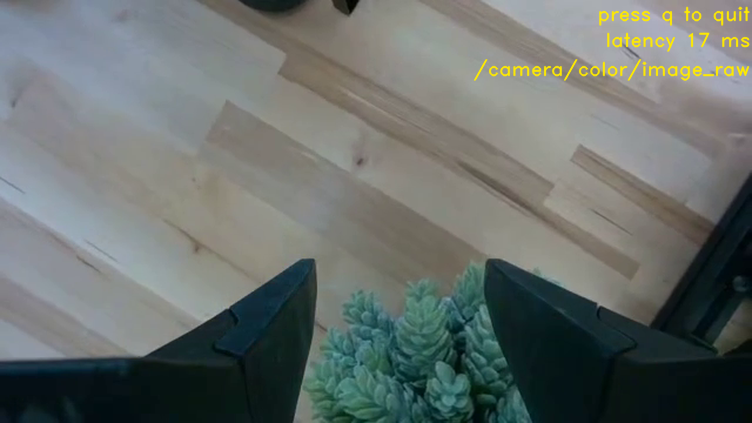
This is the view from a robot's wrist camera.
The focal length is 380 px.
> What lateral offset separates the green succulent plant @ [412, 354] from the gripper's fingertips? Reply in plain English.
Roughly 3 millimetres right.
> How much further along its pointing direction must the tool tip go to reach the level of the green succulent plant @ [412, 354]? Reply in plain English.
The green succulent plant @ [412, 354] is 14 millimetres ahead.
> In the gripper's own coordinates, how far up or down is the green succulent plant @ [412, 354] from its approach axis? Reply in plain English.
Moving 41 millimetres down aligns it.
